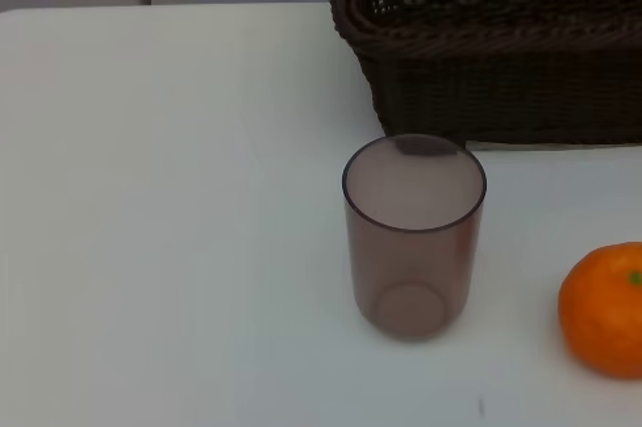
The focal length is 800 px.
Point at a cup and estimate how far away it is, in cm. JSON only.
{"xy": [412, 237], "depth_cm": 36.8}
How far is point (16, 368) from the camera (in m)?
0.43
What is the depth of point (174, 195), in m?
0.50
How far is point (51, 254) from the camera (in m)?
0.47
